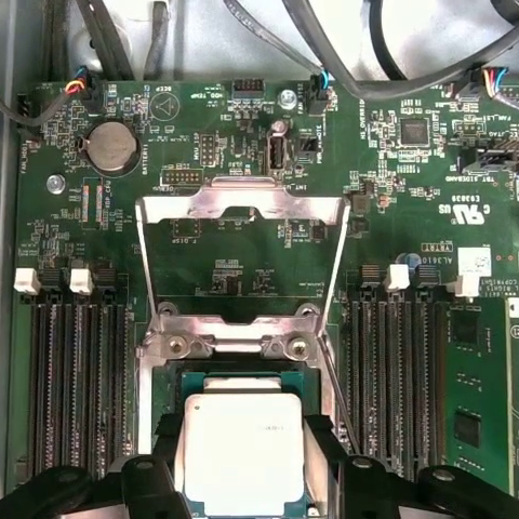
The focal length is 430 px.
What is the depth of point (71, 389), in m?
0.167
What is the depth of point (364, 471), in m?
0.104
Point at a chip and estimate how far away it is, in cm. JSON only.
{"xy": [413, 129], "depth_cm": 17.3}
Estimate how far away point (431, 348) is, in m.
0.162
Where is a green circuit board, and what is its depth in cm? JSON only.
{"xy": [469, 372], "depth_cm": 14.7}
